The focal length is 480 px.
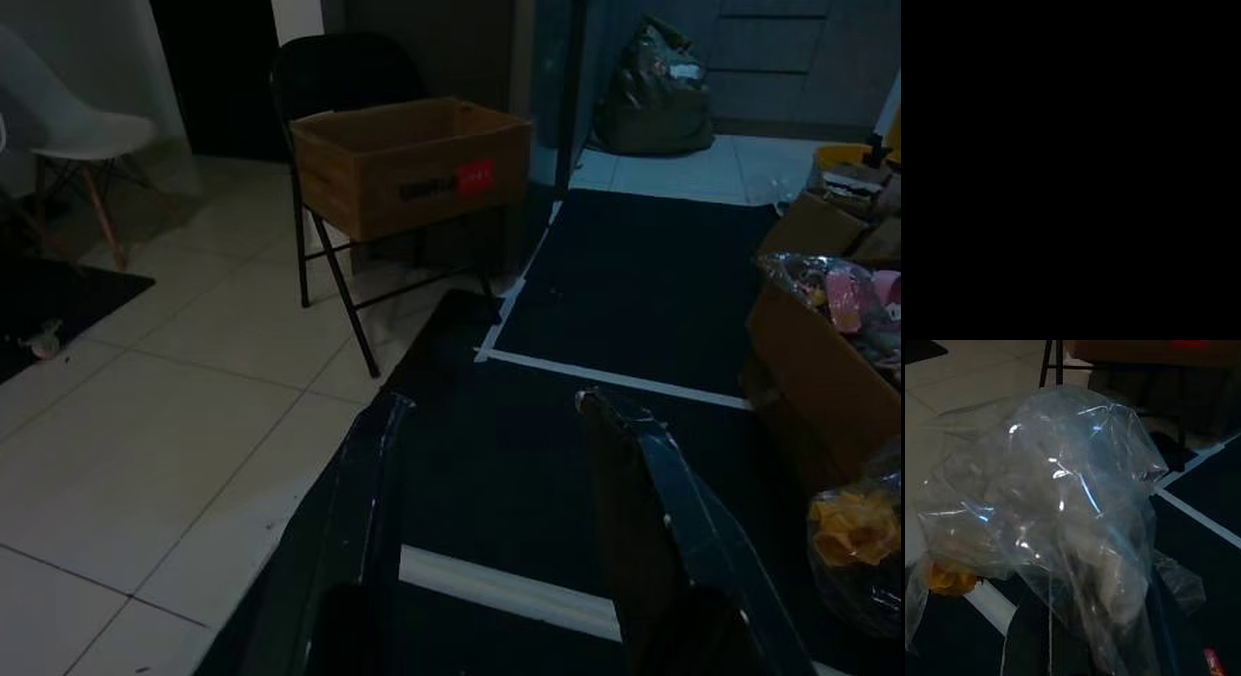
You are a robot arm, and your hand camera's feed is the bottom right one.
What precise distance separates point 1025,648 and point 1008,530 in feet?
0.07

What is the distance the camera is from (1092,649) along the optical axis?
7.5 cm

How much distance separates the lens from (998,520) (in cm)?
8.8

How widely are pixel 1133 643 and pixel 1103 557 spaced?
0.01 metres

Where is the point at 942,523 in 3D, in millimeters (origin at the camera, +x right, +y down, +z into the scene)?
(-27, 3, 97)

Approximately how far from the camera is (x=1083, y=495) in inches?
3.26

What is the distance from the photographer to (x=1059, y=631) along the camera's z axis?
76 mm

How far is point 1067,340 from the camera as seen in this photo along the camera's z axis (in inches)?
45.83

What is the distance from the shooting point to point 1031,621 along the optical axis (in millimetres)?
77

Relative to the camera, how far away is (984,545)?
8.7 centimetres

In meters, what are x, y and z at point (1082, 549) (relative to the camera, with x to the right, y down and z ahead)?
(0.001, 0.006, 0.078)

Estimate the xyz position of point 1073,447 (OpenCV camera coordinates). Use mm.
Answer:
(0, -11, 88)

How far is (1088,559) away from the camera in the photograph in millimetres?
78

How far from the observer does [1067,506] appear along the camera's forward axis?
0.272 feet
